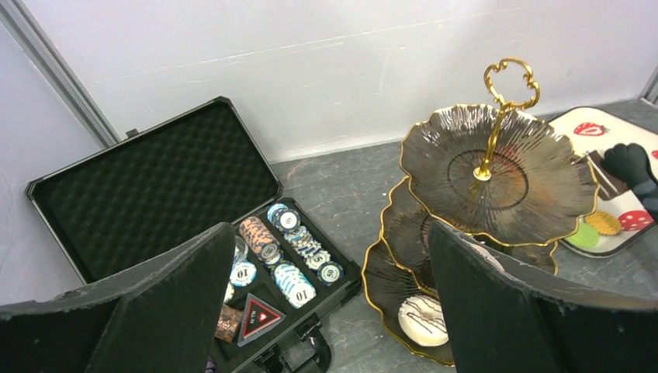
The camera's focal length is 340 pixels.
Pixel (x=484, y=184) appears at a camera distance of 12.6in.
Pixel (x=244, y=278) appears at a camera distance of 19.2in.
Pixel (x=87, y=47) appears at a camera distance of 22.3in.
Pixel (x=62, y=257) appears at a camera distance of 21.1in.
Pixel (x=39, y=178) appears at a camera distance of 19.4in.
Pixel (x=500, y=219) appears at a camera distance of 11.3in.
